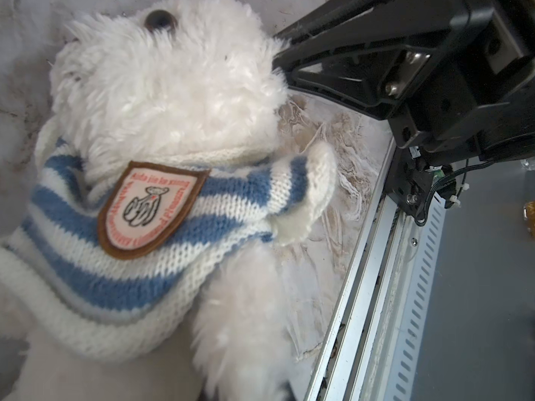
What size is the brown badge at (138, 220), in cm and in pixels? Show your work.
Actual span ≈ 3.5 cm
Edge pixels: (116, 257), (171, 167)
Apparent span = √((171 - 116)² + (257 - 167)²) = 105 px
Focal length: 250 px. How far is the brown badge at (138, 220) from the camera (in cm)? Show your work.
Depth = focal length × actual span / apparent span = 250 × 3.5 / 105 = 8.3 cm
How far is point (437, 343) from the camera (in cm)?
31.2
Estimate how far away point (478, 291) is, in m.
0.373
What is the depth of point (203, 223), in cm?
8.2
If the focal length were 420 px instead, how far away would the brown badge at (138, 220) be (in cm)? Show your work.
Depth = focal length × actual span / apparent span = 420 × 3.5 / 105 = 14.0 cm
